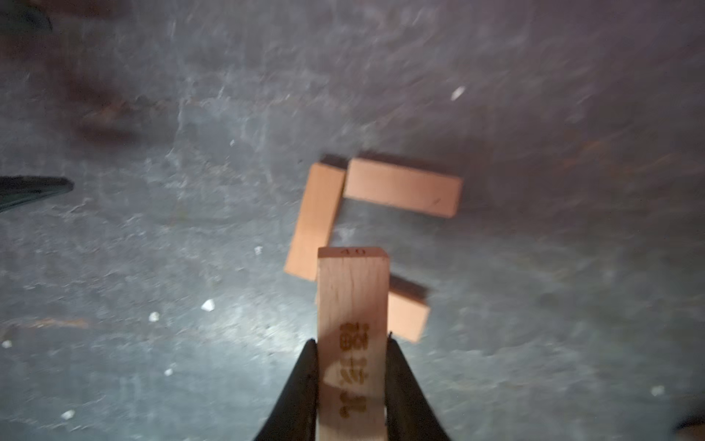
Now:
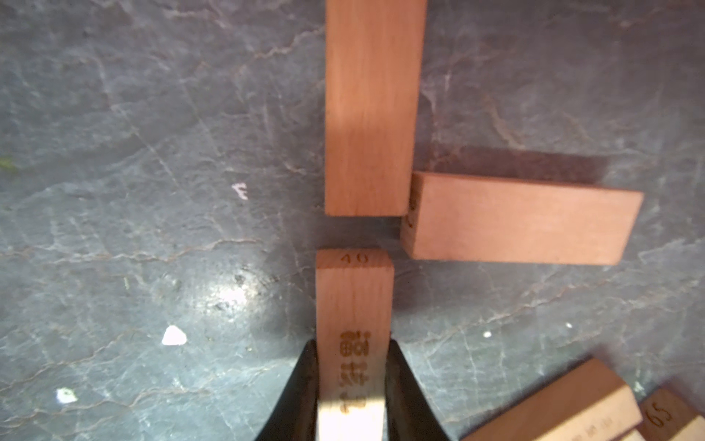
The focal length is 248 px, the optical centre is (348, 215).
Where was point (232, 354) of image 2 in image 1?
[229, 324]
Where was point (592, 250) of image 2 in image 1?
[403, 330]
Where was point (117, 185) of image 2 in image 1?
[215, 234]
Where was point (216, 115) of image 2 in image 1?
[259, 220]
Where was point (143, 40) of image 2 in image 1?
[244, 190]
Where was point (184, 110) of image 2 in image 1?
[249, 215]
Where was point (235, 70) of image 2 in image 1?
[271, 207]
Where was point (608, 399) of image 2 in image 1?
hidden
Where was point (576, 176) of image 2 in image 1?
[412, 292]
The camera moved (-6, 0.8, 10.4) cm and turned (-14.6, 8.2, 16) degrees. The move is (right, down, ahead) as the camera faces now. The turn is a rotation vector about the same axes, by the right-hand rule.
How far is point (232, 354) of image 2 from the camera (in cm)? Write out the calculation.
In image 1: (229, 324)
Lens distortion: small, but non-square pixels can throw off triangulation
Depth ≈ 9.8 cm
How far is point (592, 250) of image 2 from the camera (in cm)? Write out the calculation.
In image 1: (403, 330)
Lens distortion: small, but non-square pixels can throw off triangulation
Depth ≈ 8.6 cm
